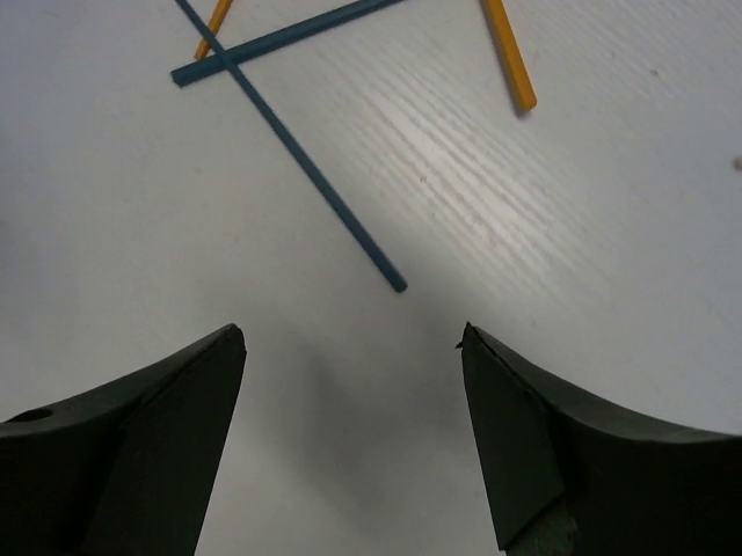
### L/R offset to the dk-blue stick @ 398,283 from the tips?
0.8 inches to the right.

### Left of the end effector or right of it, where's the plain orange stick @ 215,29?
Left.

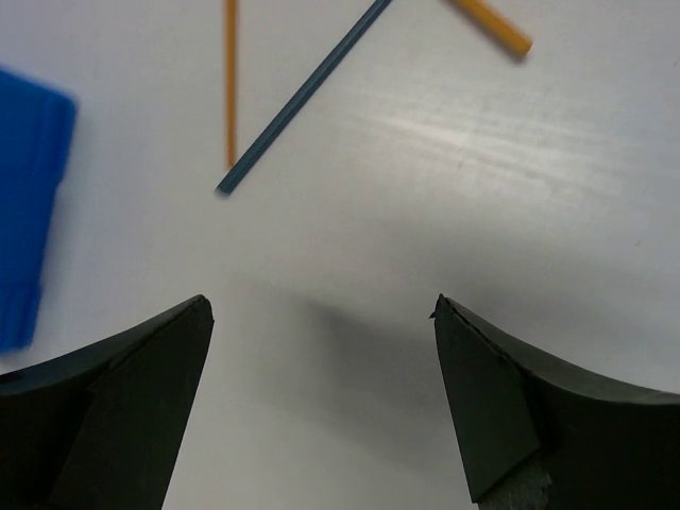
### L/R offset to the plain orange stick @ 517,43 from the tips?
3.4 inches to the right.

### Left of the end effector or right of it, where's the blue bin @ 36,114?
Left.

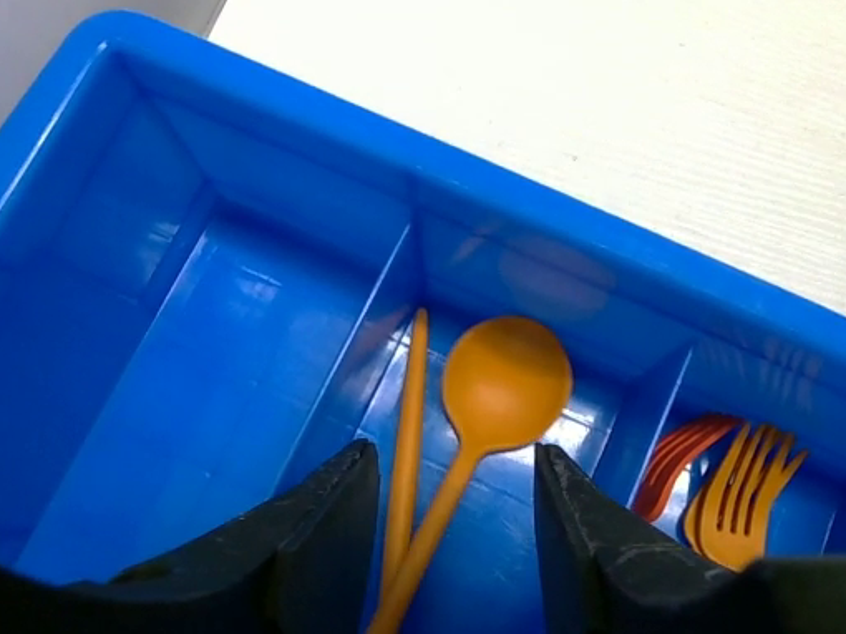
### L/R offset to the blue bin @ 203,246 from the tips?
3.7 inches to the left.

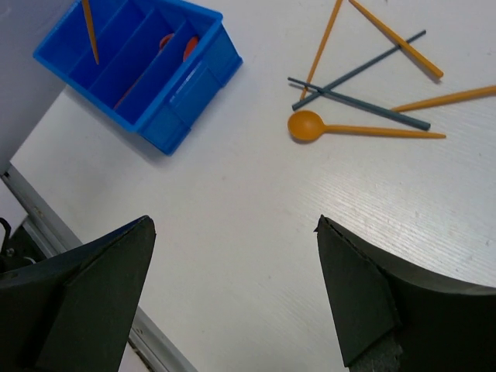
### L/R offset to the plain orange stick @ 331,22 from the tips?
4.8 inches to the right.

